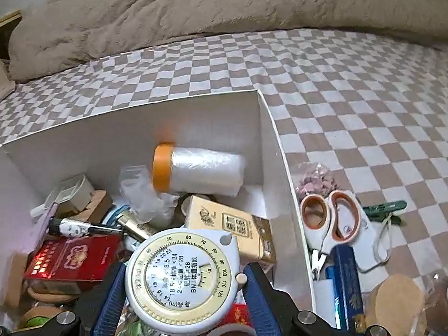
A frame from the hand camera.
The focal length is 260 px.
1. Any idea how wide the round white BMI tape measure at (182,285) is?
4.9 cm
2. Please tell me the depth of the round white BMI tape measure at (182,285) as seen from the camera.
10.9 cm
